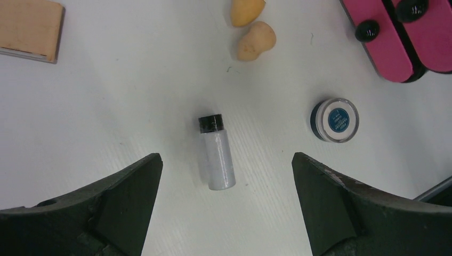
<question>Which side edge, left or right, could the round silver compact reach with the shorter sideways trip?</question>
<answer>right</answer>
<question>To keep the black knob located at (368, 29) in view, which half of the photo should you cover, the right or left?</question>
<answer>left</answer>
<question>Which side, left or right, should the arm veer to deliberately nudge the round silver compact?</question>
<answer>right</answer>
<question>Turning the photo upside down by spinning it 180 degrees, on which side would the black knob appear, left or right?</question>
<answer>left</answer>
